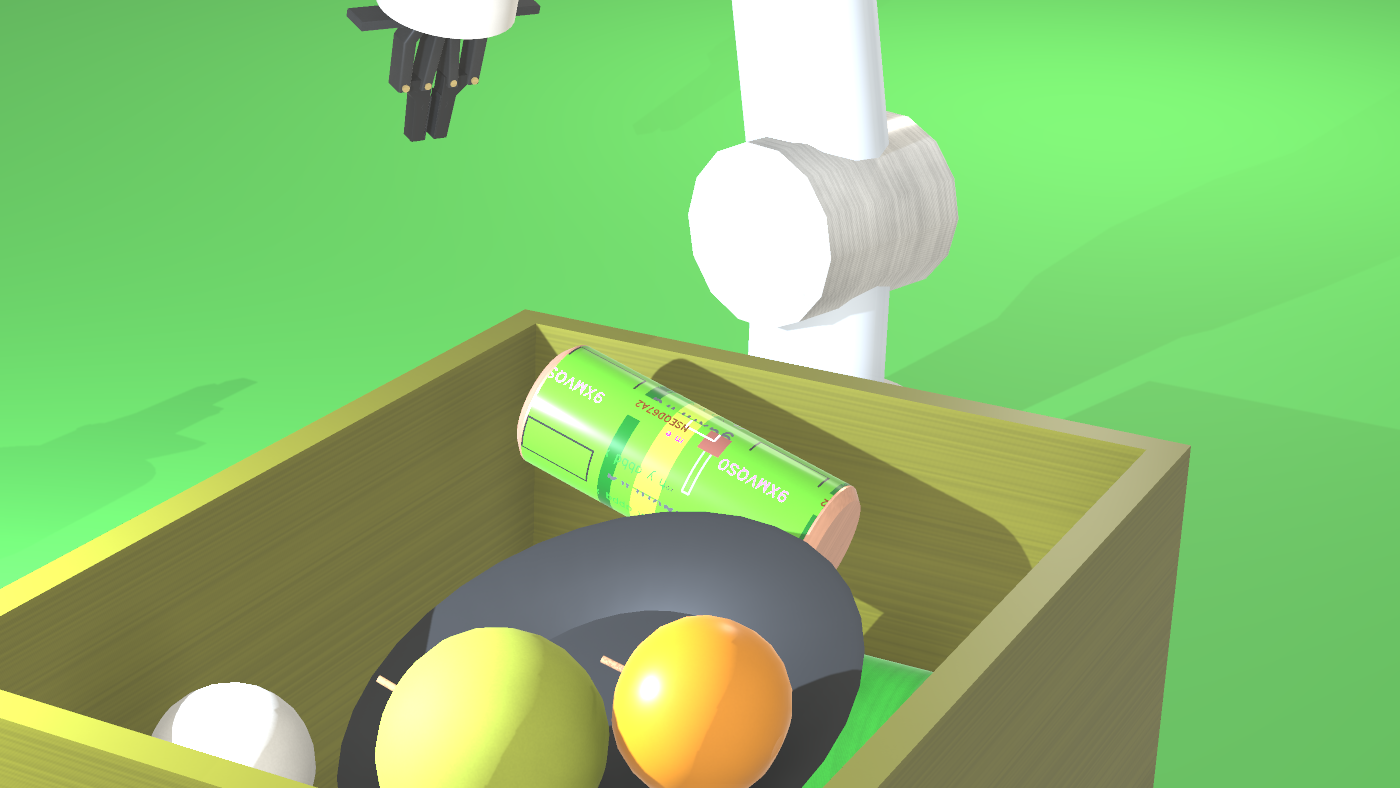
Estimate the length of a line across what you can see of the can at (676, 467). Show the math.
Actual size ~ 14.0 cm
Edge pixels: (530, 390), (843, 556)
Size in pixels = sqrt((843 - 530)**2 + (556 - 390)**2) = 354 px
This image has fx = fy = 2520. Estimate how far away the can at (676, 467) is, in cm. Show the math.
Depth = focal length * actual size / size in pixels = 2520 * 14.0 / 354 = 99.7 cm
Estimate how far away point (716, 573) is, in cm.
92.2
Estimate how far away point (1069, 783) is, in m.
0.909
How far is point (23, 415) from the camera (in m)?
1.420
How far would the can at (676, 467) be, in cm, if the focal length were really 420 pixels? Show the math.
Depth = focal length * actual size / size in pixels = 420 * 14.0 / 354 = 16.6 cm
